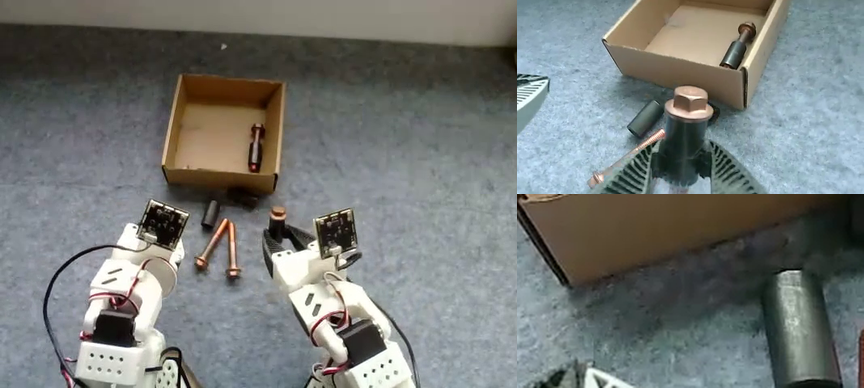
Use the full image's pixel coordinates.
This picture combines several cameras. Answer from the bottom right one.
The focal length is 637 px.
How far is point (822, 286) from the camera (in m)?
0.185
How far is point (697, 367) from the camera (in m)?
0.192
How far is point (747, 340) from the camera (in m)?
0.192
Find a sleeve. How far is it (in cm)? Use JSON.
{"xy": [801, 334], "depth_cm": 17.3}
